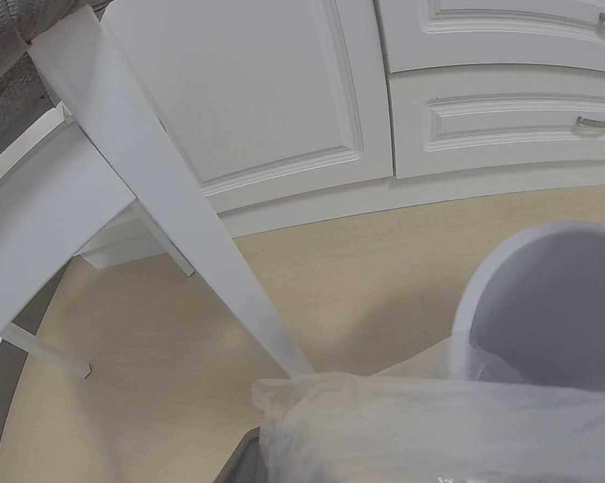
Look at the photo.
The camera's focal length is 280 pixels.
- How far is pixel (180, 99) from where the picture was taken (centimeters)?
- Roughly 37.7 cm
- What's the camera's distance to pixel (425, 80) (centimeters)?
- Roughly 36.2 cm
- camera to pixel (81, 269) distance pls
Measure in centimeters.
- Roughly 71.8 cm
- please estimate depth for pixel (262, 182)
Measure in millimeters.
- Roughly 495 mm
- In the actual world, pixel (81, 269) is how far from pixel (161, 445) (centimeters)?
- Roughly 65.7 cm
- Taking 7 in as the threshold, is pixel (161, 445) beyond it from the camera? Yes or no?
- Yes
